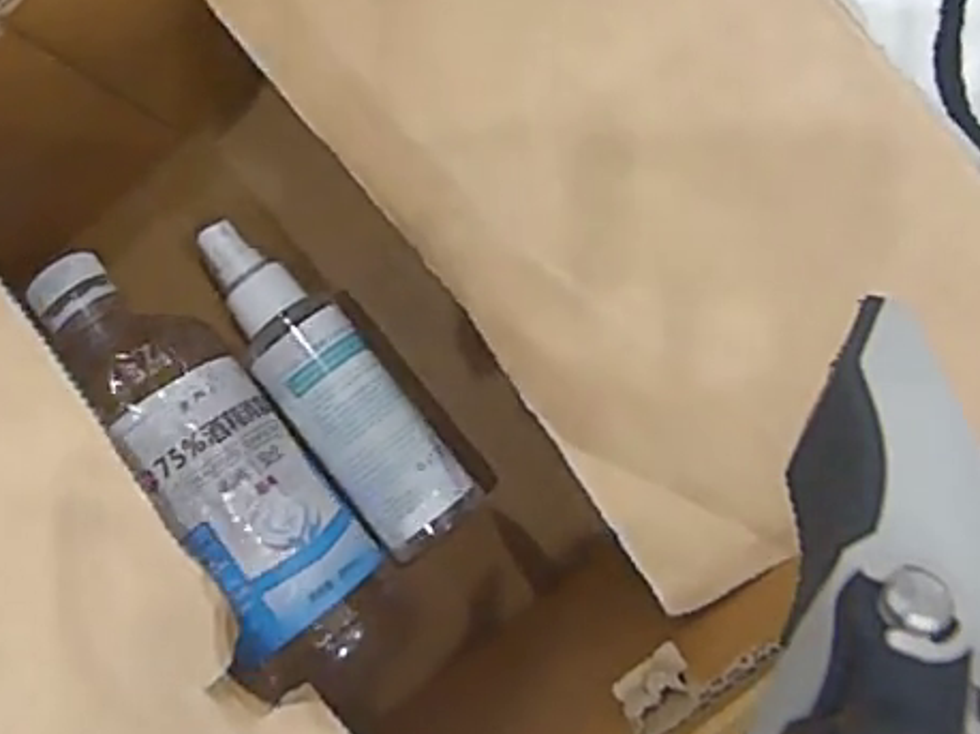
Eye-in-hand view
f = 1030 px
To get the small white spray bottle at pixel [339, 405] out of the picture by the longest sideways route, do I slide it left or right?
[1] left
[2] right
Answer:
[2]
Should the camera pan left to bring the small white spray bottle at pixel [339, 405] to the centre of the shot?
[1] yes
[2] no
Answer:
[1]
